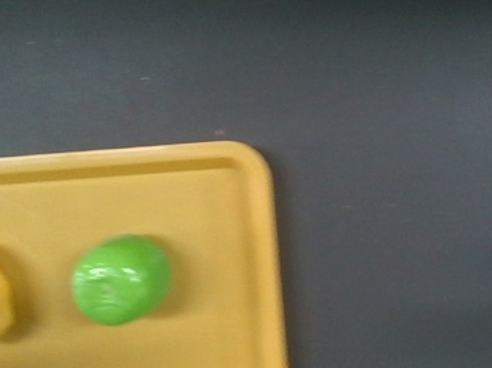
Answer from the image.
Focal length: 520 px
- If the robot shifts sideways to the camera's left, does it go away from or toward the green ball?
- Toward
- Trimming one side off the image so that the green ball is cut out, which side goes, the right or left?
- Left
